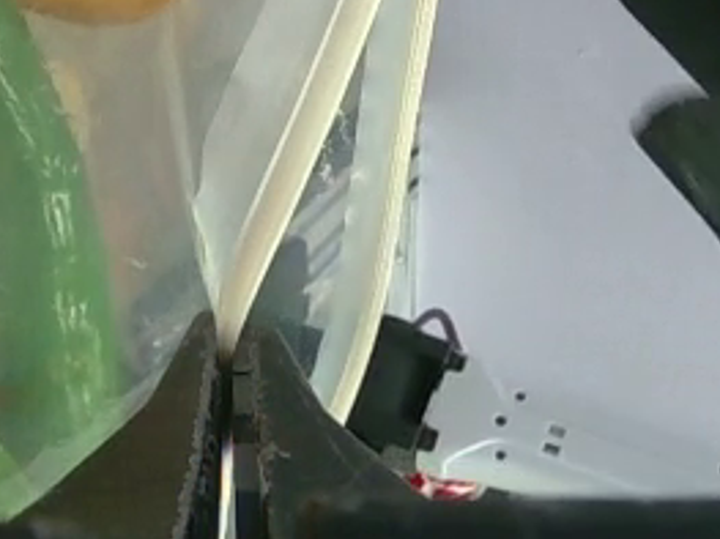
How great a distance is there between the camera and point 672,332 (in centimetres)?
90.1

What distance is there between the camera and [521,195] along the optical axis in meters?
0.902

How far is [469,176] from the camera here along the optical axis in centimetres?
91.5

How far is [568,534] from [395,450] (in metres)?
0.574

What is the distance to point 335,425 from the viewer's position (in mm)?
103

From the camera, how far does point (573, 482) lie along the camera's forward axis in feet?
1.972

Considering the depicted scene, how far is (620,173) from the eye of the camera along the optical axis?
0.852 m

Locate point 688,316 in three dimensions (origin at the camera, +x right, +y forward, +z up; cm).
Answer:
(26.0, 88.7, -3.6)

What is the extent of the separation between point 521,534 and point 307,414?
0.071 meters

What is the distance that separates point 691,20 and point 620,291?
0.663 meters

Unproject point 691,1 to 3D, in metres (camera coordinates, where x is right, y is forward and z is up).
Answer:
(0.077, 0.256, 0.063)

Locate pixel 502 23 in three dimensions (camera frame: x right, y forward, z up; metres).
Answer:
(0.108, 0.823, 0.188)

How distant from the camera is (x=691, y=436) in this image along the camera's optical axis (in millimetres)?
945

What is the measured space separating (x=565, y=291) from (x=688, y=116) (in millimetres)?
729

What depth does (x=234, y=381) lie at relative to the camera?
120mm

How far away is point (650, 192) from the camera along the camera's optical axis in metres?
0.848
